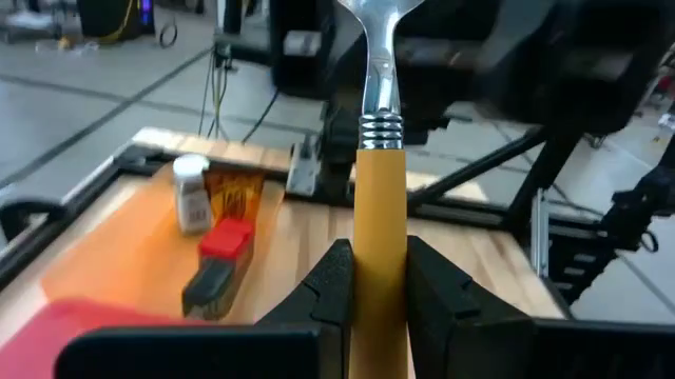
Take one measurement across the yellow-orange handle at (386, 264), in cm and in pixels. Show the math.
True size ≈ 1.3 cm
Edge pixels: (355, 264), (404, 264)
Apparent size = 404 − 355 = 49 px
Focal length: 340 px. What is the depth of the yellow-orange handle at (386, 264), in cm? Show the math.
Distance from the camera = focal length × true size ÷ apparent size = 340 × 1.3 ÷ 49 = 9.0 cm
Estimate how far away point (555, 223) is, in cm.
69.6
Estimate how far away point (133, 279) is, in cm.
41.7
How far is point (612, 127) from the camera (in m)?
0.152
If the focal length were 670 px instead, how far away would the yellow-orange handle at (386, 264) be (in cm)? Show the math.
Distance from the camera = focal length × true size ÷ apparent size = 670 × 1.3 ÷ 49 = 17.8 cm
